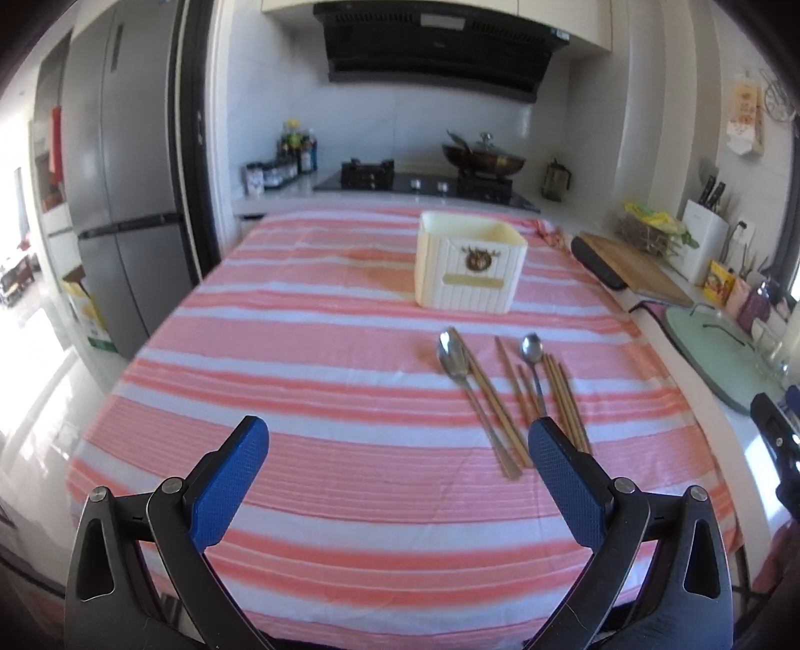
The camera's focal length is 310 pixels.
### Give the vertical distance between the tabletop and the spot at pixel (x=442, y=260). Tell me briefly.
Its height is 8.3 centimetres.

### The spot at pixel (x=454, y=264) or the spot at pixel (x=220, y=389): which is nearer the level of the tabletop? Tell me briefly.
It's the spot at pixel (x=220, y=389).

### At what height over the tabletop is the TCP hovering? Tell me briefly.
The tips are 15.7 centimetres up.

